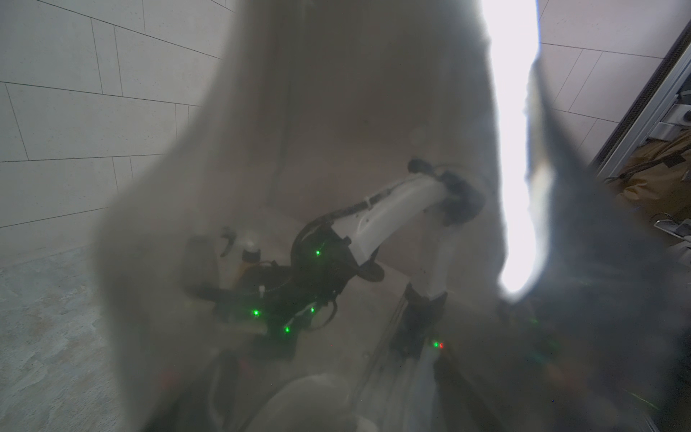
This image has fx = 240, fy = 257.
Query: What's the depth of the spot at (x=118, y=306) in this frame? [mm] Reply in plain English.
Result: The depth is 455 millimeters.
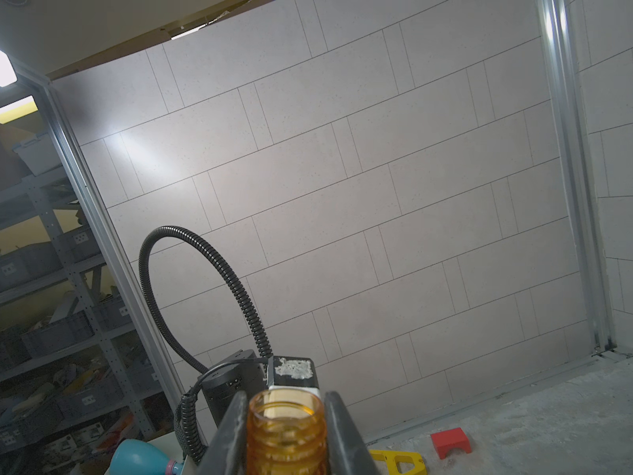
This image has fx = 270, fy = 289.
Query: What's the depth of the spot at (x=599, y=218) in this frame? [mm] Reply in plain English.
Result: The depth is 657 millimeters.
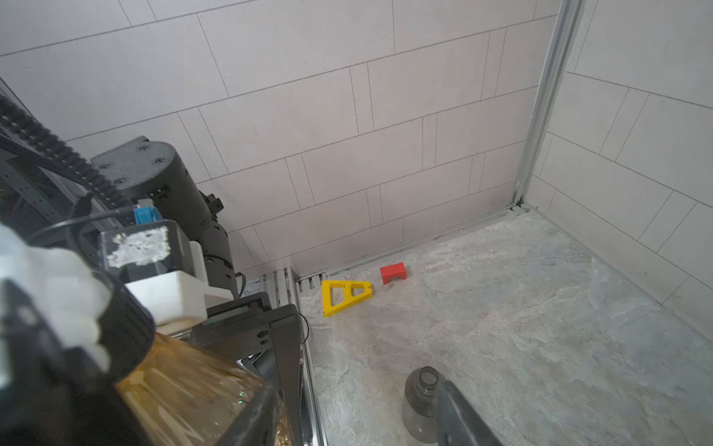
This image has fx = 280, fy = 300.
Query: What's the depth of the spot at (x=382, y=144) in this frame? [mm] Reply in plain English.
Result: The depth is 658 millimeters.
